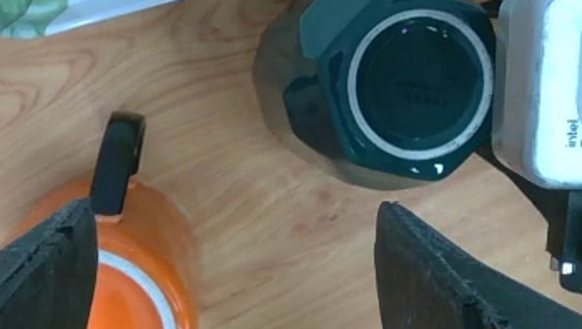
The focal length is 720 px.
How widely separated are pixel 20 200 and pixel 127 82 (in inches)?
2.86

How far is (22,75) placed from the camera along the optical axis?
313 mm

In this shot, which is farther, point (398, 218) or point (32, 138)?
point (32, 138)

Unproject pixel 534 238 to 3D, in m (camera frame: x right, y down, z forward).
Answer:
(0.117, 0.035, 0.359)

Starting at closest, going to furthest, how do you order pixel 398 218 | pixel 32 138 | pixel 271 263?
pixel 398 218 → pixel 32 138 → pixel 271 263

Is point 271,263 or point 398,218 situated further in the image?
point 271,263

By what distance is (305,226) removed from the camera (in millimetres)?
343

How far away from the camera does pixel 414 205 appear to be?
34.9 cm

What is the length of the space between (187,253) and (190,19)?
105mm

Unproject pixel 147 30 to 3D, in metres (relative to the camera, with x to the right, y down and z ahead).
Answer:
(-0.065, -0.060, 0.319)

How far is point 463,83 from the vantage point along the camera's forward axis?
0.223 m

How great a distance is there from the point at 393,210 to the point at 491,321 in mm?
55

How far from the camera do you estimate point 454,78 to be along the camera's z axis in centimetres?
22.3

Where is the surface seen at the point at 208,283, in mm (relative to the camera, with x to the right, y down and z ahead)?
(-39, 56, 340)

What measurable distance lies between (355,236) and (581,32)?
185 millimetres

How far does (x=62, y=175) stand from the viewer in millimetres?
323

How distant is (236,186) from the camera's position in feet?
1.099

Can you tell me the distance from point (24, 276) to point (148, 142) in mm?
233

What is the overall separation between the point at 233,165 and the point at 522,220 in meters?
0.143

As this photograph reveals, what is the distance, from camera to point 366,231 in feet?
1.140

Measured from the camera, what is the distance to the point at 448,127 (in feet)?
0.738

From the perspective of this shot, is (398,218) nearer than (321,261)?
Yes

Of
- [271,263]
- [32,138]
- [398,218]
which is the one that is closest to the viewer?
[398,218]
